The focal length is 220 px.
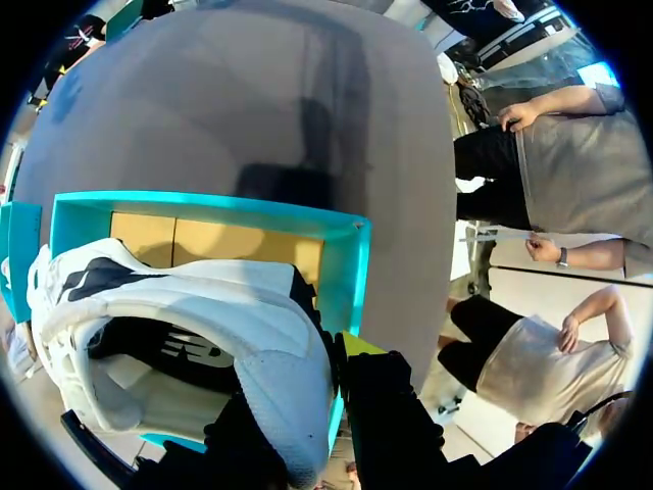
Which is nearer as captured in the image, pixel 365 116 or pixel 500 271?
pixel 365 116

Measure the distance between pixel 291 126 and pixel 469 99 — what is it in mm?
1951

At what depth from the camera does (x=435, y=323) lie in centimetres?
33.9

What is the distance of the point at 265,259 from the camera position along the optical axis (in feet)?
0.899

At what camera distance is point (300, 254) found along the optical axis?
0.928ft

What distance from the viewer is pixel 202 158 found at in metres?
0.257

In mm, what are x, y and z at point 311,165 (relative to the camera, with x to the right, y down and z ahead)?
(-19, -118, 288)

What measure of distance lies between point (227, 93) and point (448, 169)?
41.4cm

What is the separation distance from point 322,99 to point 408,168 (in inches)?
7.14

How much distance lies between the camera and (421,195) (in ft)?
1.067

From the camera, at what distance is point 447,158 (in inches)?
13.29

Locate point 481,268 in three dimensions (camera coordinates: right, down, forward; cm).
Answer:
(118.9, 14.7, 132.9)

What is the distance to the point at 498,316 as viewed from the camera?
2.047 ft

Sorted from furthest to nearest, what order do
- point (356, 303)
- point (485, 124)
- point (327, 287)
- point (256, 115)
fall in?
point (485, 124) → point (256, 115) → point (327, 287) → point (356, 303)

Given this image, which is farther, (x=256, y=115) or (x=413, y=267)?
(x=413, y=267)

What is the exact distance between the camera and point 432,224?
330 mm

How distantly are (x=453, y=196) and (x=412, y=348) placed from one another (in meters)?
0.286

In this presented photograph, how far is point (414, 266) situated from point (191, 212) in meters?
0.318

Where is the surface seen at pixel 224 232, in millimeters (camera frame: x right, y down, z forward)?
(-132, -23, 263)

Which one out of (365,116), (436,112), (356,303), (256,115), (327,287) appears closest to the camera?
(356,303)

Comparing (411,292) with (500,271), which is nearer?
(411,292)

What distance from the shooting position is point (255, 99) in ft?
0.877

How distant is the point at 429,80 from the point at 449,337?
111.8cm
